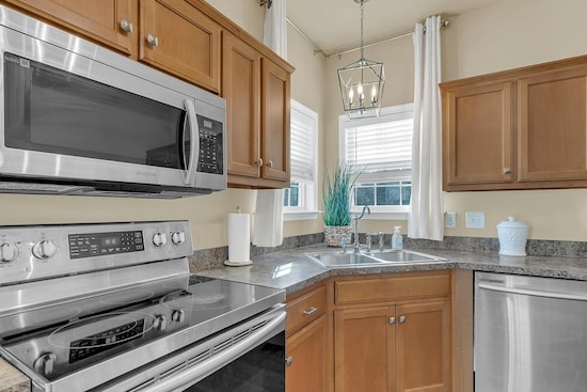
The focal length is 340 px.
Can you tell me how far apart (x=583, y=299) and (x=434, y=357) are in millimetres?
850

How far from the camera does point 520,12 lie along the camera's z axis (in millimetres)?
2578

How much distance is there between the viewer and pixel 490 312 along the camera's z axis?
2032 mm

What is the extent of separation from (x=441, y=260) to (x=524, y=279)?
44 cm

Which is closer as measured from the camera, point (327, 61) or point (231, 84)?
point (231, 84)

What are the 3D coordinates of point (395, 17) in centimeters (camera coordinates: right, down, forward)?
(80, -140, 275)

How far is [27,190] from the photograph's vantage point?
112 centimetres

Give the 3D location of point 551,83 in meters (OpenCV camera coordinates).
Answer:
(1.59, -0.69, 2.16)

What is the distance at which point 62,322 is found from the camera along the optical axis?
98cm

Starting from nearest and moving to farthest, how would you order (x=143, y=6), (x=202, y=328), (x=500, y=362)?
1. (x=202, y=328)
2. (x=143, y=6)
3. (x=500, y=362)

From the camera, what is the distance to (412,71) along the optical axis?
294 cm

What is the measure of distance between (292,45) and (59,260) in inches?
93.6

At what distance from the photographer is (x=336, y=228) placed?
2872 mm

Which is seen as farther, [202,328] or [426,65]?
[426,65]

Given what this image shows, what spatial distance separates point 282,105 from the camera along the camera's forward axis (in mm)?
2063

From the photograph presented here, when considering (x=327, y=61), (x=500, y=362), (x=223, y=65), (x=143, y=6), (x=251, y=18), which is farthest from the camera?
(x=327, y=61)

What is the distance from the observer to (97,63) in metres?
1.07

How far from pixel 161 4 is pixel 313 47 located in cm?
202

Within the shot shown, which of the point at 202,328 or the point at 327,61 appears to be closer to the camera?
the point at 202,328

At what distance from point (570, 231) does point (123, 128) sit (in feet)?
9.04

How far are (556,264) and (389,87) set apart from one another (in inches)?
72.4

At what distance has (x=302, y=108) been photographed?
2.94 meters

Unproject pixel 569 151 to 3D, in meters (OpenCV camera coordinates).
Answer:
(1.67, -0.27, 2.10)
